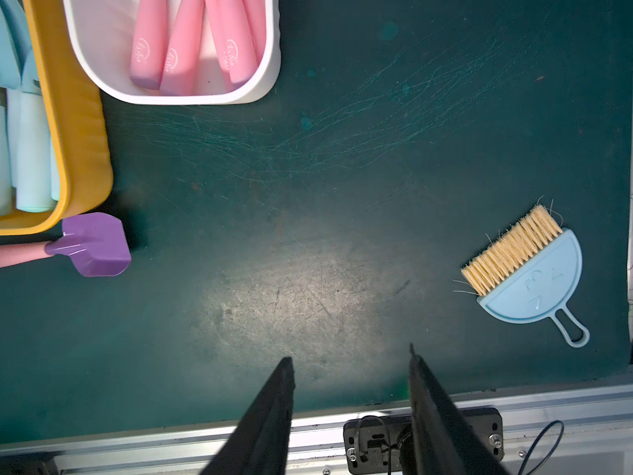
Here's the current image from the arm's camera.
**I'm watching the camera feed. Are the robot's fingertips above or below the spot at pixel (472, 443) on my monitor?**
above

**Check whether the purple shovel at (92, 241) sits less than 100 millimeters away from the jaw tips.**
no

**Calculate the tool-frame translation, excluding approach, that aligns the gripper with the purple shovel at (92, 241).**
left 284 millimeters, down 60 millimeters

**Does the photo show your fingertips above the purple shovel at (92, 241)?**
no

